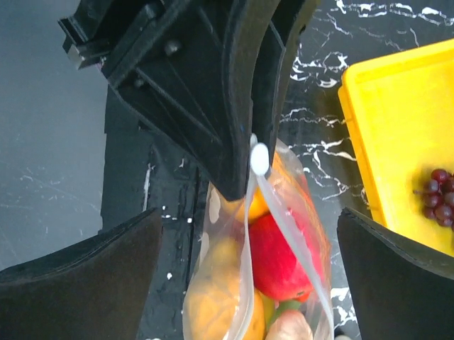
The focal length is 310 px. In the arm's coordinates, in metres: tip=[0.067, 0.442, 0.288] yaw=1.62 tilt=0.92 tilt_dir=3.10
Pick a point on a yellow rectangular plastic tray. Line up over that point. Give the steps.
Yellow rectangular plastic tray: pixel (437, 100)
Where the gripper would land: (223, 196)
Error right in the picture: about 0.316 m
Error up in the picture: about 0.139 m
Picture right, in the arm's axes = (cos(yaw), sin(yaw)) = (cos(1.62), sin(1.62)) = (-0.049, 0.999)
Picture up, in the arm's axes = (-sin(yaw), cos(yaw)) = (-0.999, -0.049)
Move = error right * picture right + error up * picture up = 0.316 * (-0.049, 0.999) + 0.139 * (-0.999, -0.049) = (-0.154, 0.309) m
Goal = tip + move = (0.067, 0.442) + (-0.154, 0.309) = (-0.087, 0.751) m
Distance to move = sqrt((-0.154)^2 + 0.309^2) = 0.345 m
Already lined up (within 0.02 m)? 0.345 >= 0.02, so no
